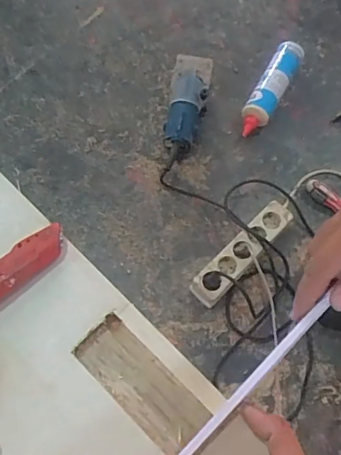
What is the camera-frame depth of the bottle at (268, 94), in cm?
112.1
